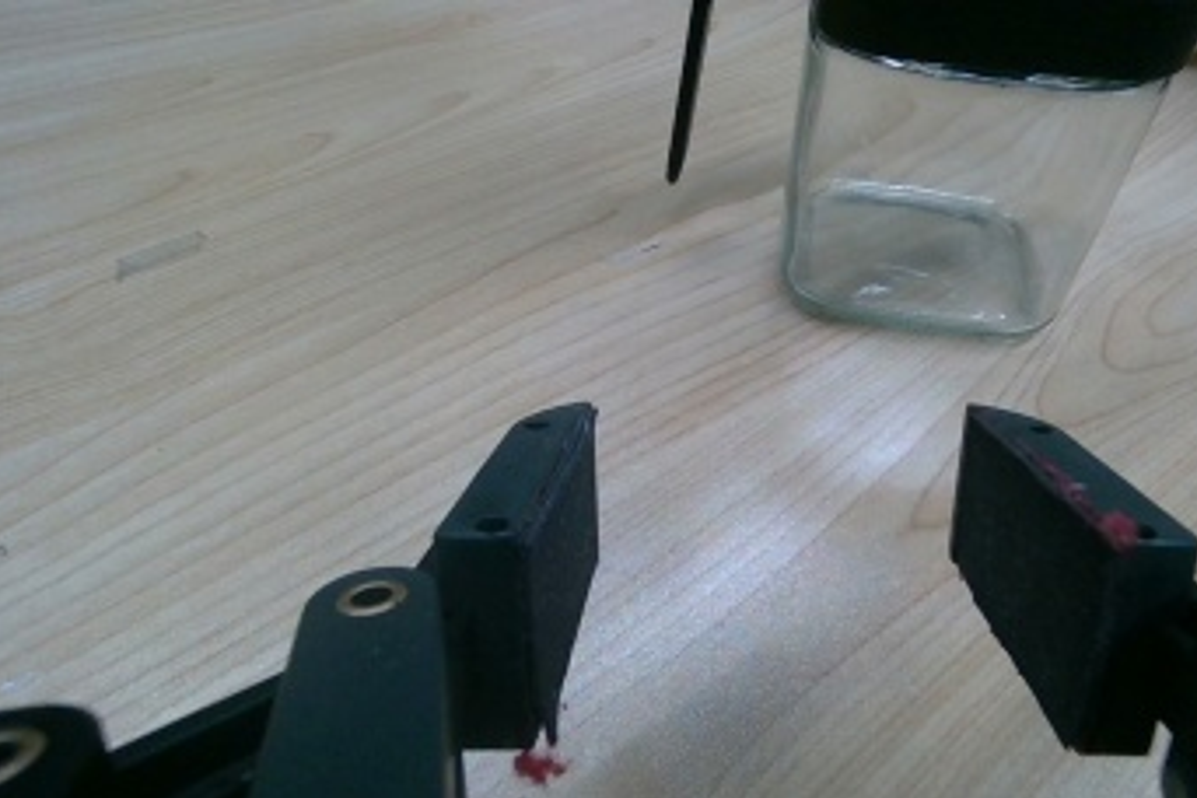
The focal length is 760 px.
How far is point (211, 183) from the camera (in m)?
0.23
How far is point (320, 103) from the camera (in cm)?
26.3
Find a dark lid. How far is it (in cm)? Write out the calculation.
Position in the image: (1016, 40)
Opposite edges: (831, 40), (1195, 40)
Size in pixels = 1195 - 831 = 364 px
Physical size ≈ 6.5 cm
Depth = focal length * physical size / size in pixels = 760 * 6.5 / 364 = 13.6 cm
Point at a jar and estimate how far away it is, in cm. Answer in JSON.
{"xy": [978, 103], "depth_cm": 14.8}
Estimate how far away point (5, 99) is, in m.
0.25
